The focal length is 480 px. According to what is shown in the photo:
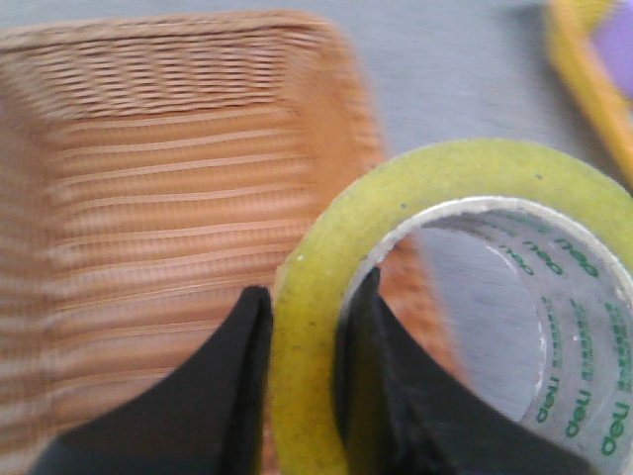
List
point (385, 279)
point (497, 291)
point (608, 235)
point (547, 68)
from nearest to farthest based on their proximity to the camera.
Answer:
point (608, 235) → point (385, 279) → point (497, 291) → point (547, 68)

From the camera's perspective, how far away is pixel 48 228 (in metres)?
0.315

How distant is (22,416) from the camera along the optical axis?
0.259 m

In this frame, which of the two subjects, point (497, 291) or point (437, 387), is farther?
point (497, 291)

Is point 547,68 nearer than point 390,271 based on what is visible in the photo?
No

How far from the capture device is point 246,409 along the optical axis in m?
0.076

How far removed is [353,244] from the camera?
11.6 cm

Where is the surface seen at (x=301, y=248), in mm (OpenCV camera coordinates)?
(-4, 8, 117)

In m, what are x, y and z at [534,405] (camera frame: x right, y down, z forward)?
(0.073, 0.063, 0.163)

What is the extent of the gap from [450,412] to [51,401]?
272 millimetres

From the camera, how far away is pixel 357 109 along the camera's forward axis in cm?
31.5

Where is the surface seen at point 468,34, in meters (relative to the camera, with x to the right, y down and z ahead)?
(0.141, -0.169, 0.456)

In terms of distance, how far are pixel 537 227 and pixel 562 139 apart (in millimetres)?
321

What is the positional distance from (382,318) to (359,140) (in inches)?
8.47

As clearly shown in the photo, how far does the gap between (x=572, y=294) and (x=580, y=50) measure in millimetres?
302

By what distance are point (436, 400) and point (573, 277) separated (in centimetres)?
8.8

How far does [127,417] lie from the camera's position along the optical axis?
0.064 metres

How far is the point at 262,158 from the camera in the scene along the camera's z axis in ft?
1.167

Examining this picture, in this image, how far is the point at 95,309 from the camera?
0.970 ft

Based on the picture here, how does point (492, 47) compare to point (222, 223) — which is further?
point (492, 47)

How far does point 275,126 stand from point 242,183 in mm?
54

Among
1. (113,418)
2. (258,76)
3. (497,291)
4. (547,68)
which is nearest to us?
(113,418)

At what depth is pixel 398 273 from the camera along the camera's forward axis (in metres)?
0.269
